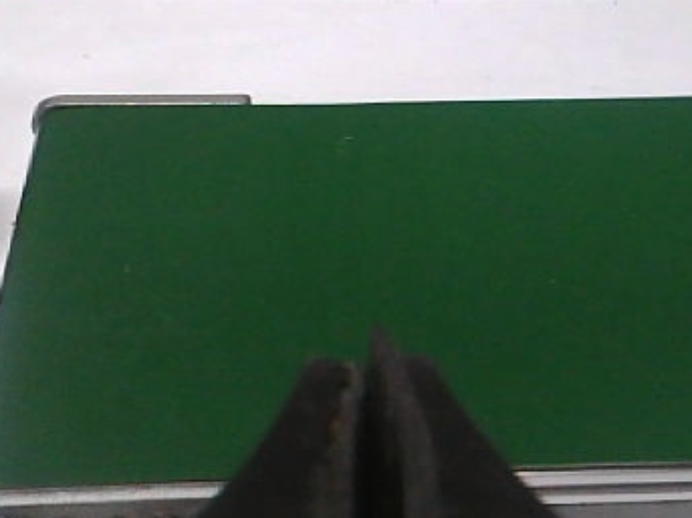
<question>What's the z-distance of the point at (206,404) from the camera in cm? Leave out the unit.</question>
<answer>29.4</answer>
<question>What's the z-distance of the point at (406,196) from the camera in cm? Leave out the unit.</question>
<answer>34.5</answer>
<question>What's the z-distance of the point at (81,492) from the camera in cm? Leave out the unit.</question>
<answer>27.6</answer>
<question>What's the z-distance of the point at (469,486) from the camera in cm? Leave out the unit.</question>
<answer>8.3</answer>
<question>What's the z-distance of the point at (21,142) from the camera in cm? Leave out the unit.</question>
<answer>44.7</answer>
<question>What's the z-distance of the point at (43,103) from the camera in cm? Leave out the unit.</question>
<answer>36.8</answer>
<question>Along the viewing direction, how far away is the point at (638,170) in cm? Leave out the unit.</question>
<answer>35.5</answer>
